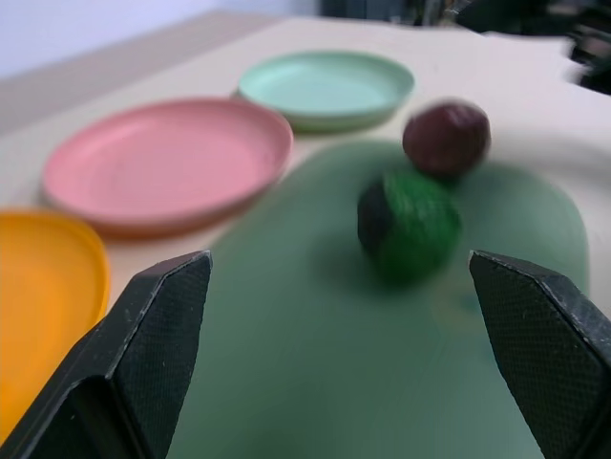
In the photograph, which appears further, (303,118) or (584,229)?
(303,118)

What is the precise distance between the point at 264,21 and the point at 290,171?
57.9 centimetres

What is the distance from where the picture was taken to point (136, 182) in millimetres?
313

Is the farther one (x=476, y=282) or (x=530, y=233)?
(x=530, y=233)

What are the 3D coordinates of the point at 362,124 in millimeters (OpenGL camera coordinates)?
(55, 104, -363)

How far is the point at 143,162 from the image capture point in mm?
334

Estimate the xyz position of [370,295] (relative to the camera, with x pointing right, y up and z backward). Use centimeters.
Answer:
(3.7, -3.7, -21.5)

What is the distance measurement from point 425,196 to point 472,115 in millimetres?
106

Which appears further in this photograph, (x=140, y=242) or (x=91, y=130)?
(x=91, y=130)

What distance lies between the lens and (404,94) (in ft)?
1.295

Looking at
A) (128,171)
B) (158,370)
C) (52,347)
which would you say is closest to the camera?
(158,370)

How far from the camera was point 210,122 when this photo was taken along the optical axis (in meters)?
0.372

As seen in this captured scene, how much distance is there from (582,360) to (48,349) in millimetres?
226

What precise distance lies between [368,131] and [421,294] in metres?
0.200

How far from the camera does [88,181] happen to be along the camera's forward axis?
30.3 cm

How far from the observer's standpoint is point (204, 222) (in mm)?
268

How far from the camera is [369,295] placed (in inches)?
8.48

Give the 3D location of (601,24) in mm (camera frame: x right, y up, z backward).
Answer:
(153, 108, -191)

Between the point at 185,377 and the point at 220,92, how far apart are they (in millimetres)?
441

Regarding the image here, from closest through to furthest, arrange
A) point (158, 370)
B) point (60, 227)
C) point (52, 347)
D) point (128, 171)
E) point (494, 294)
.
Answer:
1. point (158, 370)
2. point (494, 294)
3. point (52, 347)
4. point (60, 227)
5. point (128, 171)

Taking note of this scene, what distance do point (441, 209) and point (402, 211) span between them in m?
0.023

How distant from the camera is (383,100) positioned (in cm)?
41.1

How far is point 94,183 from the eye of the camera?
0.303 metres
